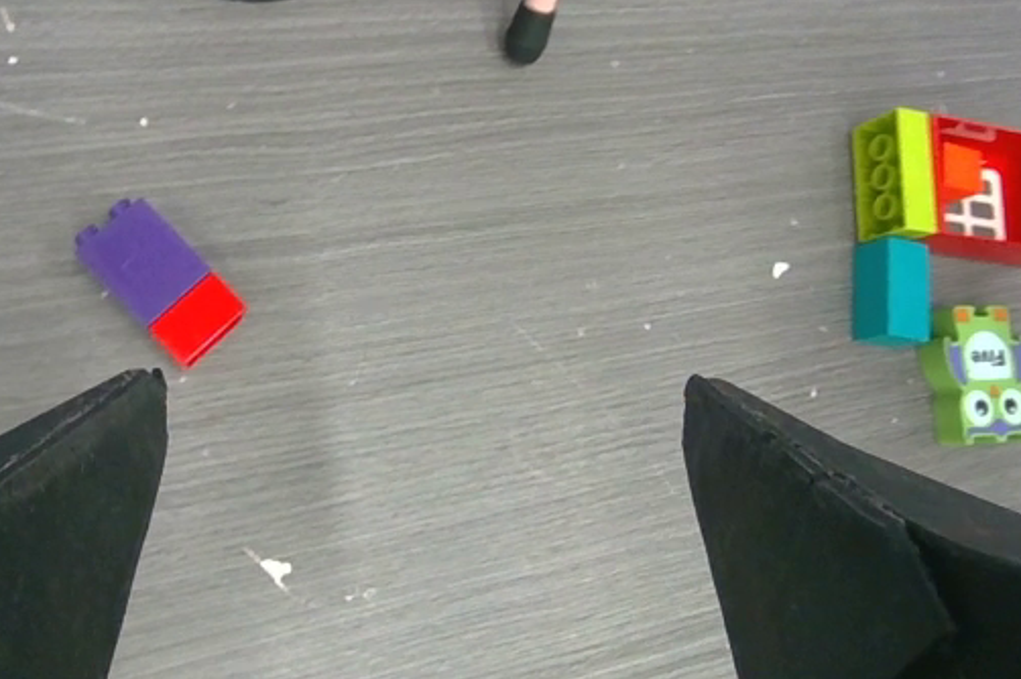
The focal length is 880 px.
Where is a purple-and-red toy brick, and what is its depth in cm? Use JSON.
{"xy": [153, 271], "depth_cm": 32.2}
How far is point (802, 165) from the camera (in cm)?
45.6
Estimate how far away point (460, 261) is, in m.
0.39
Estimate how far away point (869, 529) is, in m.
0.09
